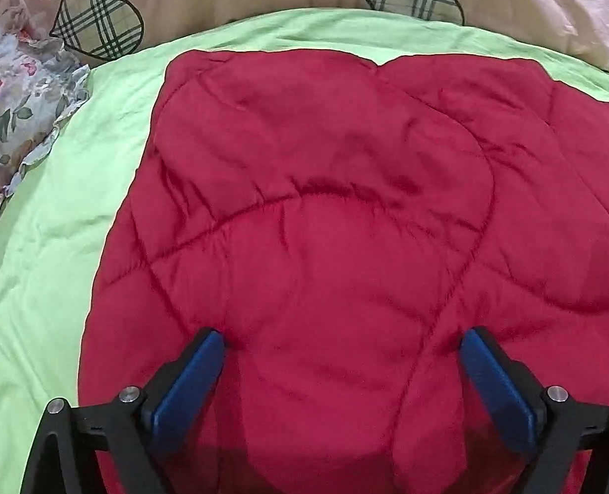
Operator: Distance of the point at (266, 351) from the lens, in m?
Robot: 0.114 m
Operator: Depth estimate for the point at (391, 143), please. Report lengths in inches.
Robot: 5.6 in
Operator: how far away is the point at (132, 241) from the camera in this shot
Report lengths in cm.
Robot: 13.7 cm
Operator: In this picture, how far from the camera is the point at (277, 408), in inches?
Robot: 4.1 in
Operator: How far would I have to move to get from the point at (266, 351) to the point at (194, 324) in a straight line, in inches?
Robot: 1.3 in
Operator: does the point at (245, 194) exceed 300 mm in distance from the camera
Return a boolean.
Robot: false
